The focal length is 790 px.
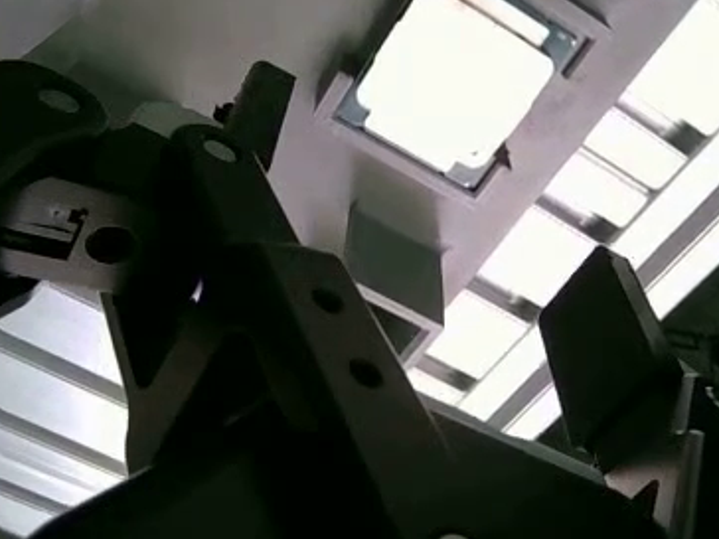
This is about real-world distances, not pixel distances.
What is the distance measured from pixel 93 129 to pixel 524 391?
228 mm

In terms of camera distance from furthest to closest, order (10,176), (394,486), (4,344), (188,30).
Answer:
(4,344), (188,30), (10,176), (394,486)

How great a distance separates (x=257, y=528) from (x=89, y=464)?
289 millimetres

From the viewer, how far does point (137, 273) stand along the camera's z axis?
4.29 inches

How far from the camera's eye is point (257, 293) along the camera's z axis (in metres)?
0.09

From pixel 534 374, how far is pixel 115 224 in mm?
219

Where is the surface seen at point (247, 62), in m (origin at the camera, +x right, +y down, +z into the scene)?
(-0.032, -0.060, 0.224)

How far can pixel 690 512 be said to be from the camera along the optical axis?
88 mm

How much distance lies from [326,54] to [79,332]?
0.15 m

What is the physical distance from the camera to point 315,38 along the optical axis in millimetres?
220

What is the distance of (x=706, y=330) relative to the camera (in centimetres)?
132.6

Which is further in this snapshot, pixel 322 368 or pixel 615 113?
pixel 615 113

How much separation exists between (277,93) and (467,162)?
0.10 metres

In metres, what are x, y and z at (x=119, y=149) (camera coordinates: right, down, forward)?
(-0.033, -0.017, 0.109)

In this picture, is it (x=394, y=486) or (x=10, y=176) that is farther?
(x=10, y=176)

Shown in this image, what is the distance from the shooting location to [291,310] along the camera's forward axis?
86 mm

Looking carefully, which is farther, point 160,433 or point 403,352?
point 403,352

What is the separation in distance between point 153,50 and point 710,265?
0.630 ft

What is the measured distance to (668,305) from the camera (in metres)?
0.27

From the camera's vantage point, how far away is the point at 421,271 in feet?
0.79

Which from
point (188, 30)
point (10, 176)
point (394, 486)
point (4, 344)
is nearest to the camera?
point (394, 486)

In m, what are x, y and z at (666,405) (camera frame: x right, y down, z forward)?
(0.048, 0.021, 0.121)

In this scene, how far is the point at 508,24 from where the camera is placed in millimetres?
201
